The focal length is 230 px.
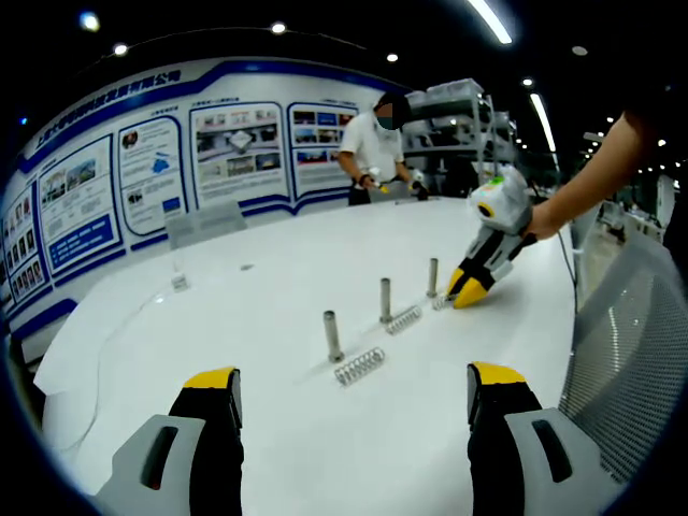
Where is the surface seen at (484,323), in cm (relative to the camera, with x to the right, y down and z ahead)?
(17.2, 7.7, 25.2)

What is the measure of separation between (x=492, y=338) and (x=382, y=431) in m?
0.170

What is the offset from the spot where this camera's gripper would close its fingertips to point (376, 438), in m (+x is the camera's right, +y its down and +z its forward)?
(0.017, 0.077, 0.023)

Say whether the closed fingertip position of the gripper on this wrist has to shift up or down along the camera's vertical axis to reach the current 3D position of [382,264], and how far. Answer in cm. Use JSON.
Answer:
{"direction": "up", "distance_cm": 5.6}

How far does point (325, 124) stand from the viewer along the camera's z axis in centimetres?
223.7

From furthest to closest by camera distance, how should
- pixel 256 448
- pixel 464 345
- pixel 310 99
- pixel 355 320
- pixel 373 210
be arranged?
pixel 310 99 > pixel 373 210 > pixel 355 320 > pixel 464 345 > pixel 256 448

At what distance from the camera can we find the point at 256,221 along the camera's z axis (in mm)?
2120

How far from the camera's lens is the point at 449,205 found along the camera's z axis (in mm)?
1209

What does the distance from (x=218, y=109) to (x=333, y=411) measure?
2430 millimetres

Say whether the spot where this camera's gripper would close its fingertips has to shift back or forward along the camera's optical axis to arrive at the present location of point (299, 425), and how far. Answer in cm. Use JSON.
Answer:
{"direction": "forward", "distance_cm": 3.7}

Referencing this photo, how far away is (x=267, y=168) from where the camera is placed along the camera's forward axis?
2.023 metres

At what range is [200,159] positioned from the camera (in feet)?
5.225

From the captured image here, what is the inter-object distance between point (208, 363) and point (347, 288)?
247mm

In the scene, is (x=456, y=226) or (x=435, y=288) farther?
(x=456, y=226)

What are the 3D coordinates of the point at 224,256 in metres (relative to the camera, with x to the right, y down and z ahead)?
(-0.392, -0.022, 0.629)

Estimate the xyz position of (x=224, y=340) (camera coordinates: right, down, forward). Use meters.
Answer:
(-0.171, 0.104, 0.262)

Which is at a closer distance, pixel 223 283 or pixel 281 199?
pixel 223 283

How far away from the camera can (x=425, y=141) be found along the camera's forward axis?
2.098 m

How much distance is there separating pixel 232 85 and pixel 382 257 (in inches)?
92.80

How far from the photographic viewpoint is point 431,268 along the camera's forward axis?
12.27 inches

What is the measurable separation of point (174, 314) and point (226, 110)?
7.153 ft

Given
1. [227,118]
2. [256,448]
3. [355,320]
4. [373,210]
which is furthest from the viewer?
[227,118]

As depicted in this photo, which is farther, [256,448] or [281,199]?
[281,199]

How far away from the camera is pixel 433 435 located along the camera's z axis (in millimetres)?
132

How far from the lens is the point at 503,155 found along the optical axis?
2.375 metres

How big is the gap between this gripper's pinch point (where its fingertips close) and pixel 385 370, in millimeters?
108

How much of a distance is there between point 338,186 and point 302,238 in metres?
2.025
